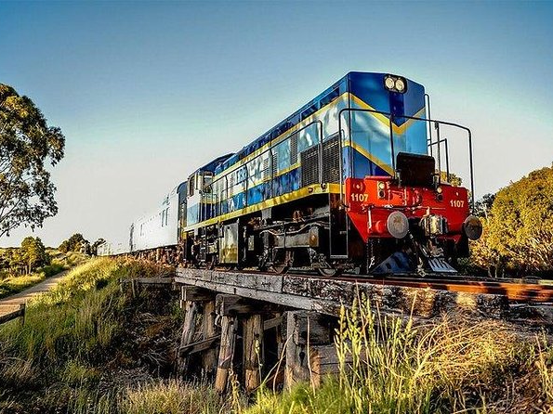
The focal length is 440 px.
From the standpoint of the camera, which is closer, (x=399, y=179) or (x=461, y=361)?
(x=461, y=361)

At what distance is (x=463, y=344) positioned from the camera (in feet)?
8.91

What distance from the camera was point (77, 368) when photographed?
28.0 ft

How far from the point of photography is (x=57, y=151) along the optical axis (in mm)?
21603

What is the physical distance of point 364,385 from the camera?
8.82 feet

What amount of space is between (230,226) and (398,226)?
14.9 feet

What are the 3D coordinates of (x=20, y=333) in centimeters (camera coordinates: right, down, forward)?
(-561, 278, 953)

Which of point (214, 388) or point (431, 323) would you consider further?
point (214, 388)

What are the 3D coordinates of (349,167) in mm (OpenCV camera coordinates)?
(1120, -603, 6740)

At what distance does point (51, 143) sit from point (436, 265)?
2073 centimetres

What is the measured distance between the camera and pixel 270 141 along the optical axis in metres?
9.02

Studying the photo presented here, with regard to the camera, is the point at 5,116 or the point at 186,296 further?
the point at 5,116

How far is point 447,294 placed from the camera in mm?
2980

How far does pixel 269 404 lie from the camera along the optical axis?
3107mm

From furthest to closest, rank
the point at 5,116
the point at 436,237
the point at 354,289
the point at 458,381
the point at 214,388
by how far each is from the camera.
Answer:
the point at 5,116 > the point at 214,388 > the point at 436,237 > the point at 354,289 > the point at 458,381

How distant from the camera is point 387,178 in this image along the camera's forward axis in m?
6.04

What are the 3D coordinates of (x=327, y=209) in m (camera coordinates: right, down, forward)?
(0.74, 0.03, 6.38)

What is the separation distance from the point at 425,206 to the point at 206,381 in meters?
5.77

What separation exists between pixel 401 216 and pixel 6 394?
601 centimetres

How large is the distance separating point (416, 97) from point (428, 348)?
5.97m

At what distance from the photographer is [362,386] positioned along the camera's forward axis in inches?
97.6

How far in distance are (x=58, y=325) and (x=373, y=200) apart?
345 inches

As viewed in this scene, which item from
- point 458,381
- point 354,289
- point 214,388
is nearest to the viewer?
point 458,381
